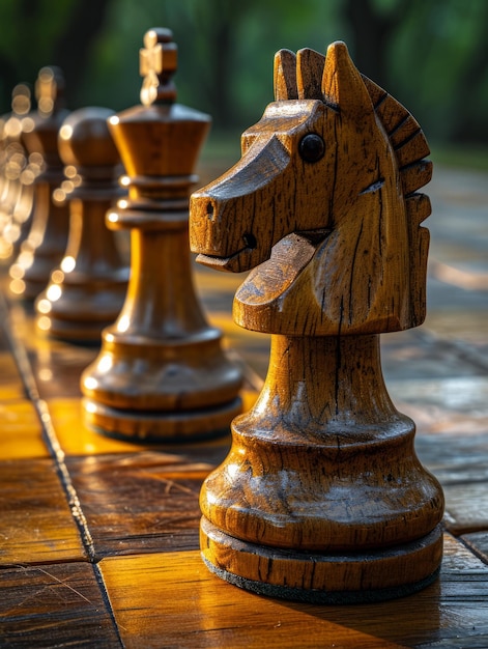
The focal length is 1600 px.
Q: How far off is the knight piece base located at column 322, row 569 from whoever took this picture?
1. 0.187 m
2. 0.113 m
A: 1. 0.187 m
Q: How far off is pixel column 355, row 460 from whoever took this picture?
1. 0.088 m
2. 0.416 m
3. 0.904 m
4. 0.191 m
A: 4. 0.191 m
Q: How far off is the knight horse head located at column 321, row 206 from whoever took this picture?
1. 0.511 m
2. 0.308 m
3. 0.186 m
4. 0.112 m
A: 3. 0.186 m
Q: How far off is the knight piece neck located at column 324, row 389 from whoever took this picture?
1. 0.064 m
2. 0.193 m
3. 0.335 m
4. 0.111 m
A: 2. 0.193 m
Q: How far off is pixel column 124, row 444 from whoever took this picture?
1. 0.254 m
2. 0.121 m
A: 1. 0.254 m
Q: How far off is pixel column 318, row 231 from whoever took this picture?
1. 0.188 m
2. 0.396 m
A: 1. 0.188 m
